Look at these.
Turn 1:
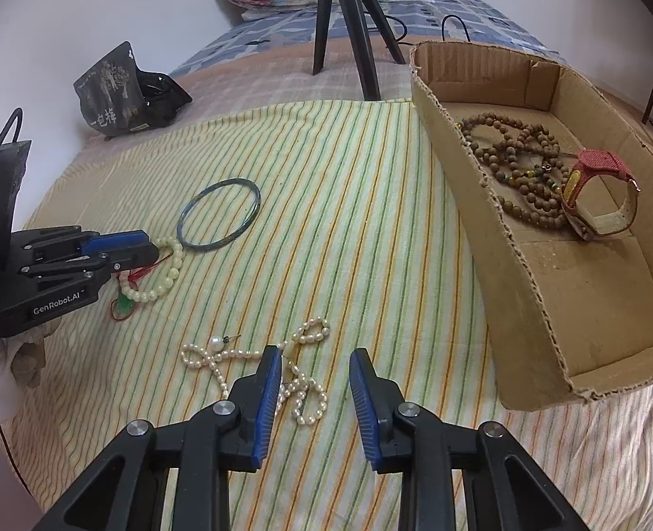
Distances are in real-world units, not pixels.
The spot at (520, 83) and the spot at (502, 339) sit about 0.249 m from each other.
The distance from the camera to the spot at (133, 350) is 0.159 m.
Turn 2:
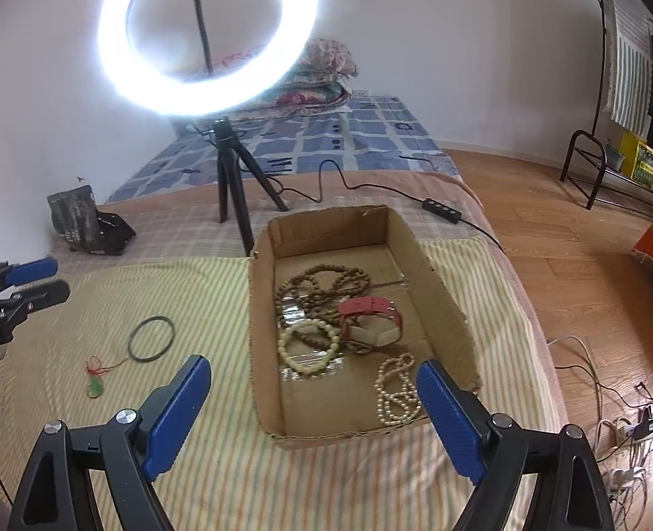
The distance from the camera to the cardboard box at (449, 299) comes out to 0.242 m.
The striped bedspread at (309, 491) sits 0.182 m from the camera.
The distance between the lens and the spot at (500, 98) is 1.254 m.
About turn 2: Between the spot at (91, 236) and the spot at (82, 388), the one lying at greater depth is the spot at (91, 236).
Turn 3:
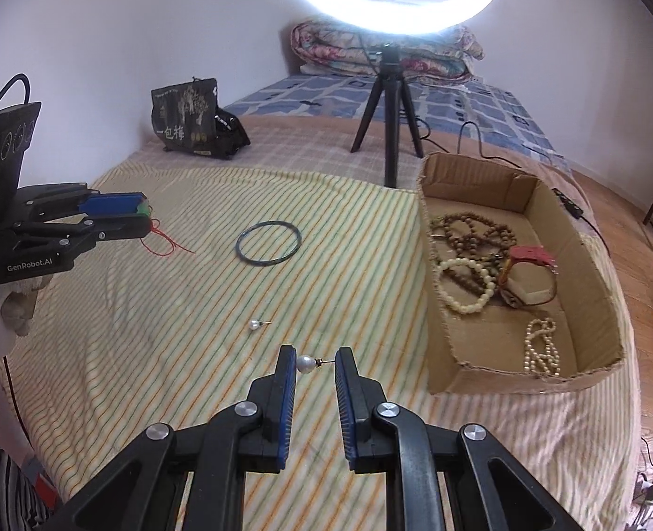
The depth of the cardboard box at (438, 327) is 0.168 m.
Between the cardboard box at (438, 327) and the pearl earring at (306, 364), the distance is 0.088 m.
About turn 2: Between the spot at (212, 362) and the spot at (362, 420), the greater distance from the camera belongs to the spot at (212, 362).
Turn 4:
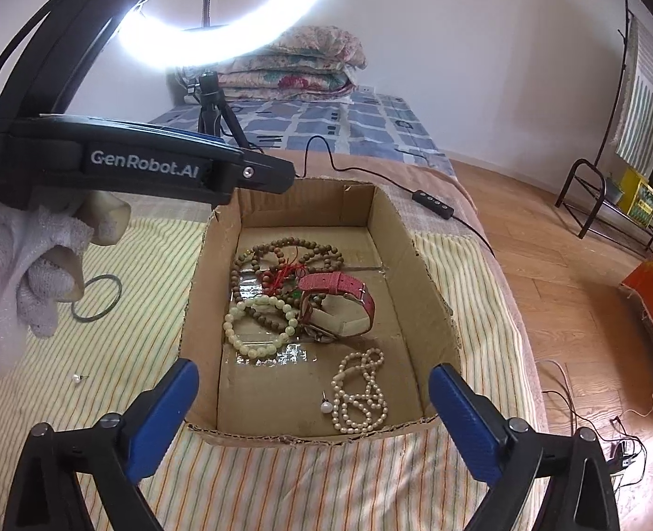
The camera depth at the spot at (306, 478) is 0.155 m.
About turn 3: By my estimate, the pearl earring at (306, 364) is 0.134 m from the camera.
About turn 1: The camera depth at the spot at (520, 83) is 0.187 m.
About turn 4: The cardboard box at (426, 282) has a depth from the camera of 0.217 m.
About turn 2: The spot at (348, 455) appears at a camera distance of 0.204 m.
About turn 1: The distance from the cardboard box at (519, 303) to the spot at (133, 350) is 0.216 m.
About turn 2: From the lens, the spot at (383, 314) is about 0.241 m away.
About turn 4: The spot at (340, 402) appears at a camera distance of 0.192 m.
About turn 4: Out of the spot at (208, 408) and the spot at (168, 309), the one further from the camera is the spot at (168, 309).
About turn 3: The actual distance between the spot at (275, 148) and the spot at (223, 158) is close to 0.093 m.
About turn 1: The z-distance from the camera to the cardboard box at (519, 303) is 0.081 m.
